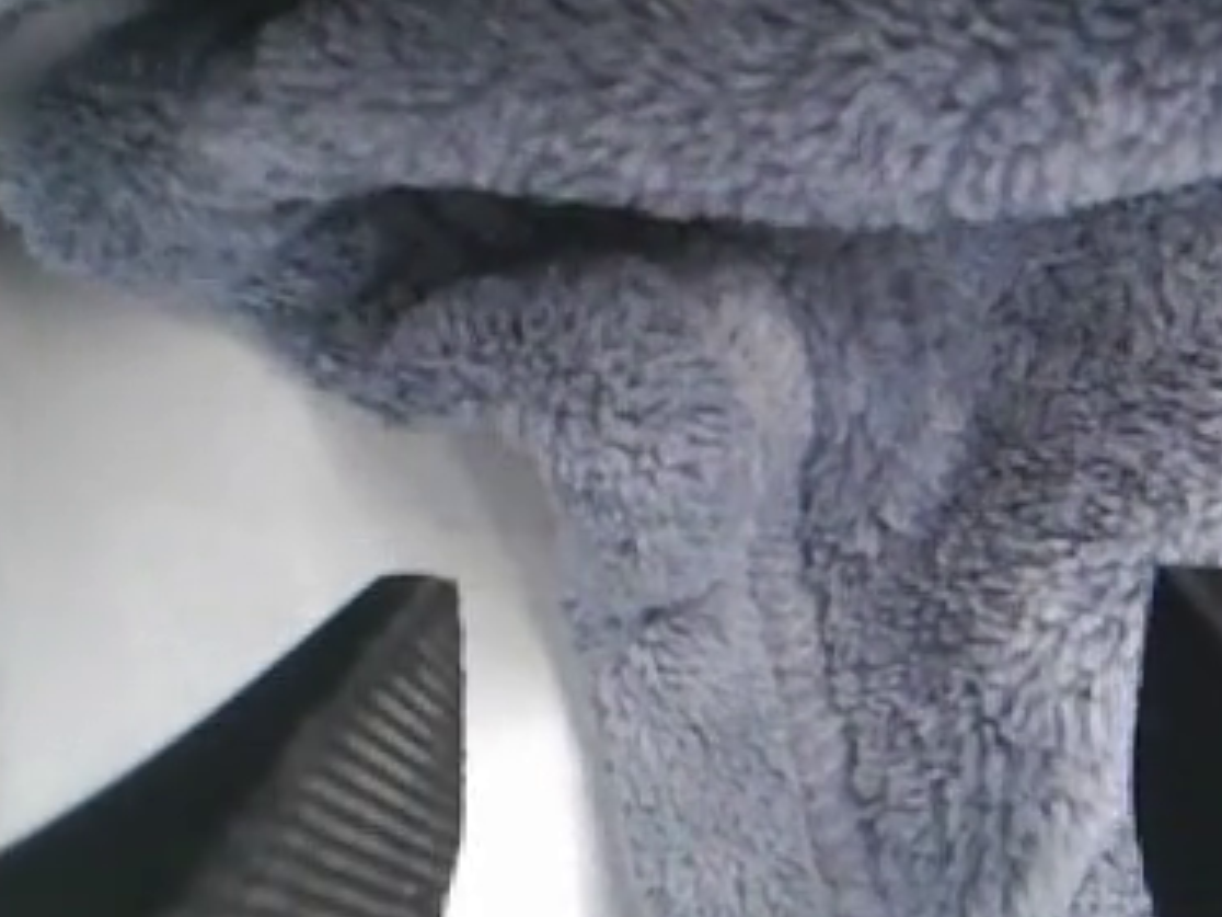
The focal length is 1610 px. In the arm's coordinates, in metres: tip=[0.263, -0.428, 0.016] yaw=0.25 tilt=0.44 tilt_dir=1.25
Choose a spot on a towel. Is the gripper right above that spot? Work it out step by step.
Towel: at (865, 589)
Going straight down, the gripper lands at: (729, 668)
Gap right in the image ≈ 0.013 m
Gap up in the image ≈ 0.007 m
Image right, in the arm's axes = (cos(yaw), sin(yaw)) = (cos(0.25), sin(0.25)) = (0.969, 0.247)
Image up, in the arm's axes = (-sin(yaw), cos(yaw)) = (-0.247, 0.969)
Move = gap right × image right + gap up × image up = 0.013 × (0.969, 0.247) + 0.007 × (-0.247, 0.969) = (0.011, 0.010) m
Target = tip + move = (0.263, -0.428) + (0.011, 0.010) = (0.274, -0.418) m
Distance to move = √(0.011² + 0.010²) = 0.015 m
Lined up (within 0.02 m)? 0.015 < 0.02, so yes
